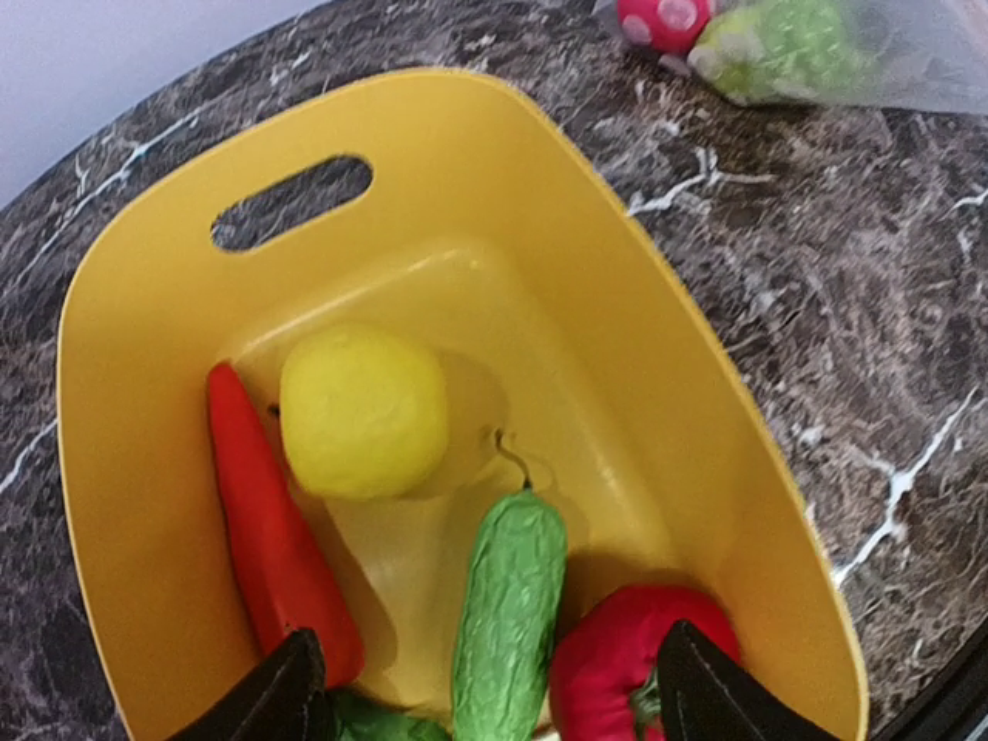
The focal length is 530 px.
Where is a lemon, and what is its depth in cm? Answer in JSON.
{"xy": [365, 416], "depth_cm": 19.4}
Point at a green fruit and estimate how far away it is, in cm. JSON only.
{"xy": [502, 656], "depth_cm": 18.3}
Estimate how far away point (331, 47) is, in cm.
38.1
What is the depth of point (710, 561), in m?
0.183
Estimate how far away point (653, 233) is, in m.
0.289
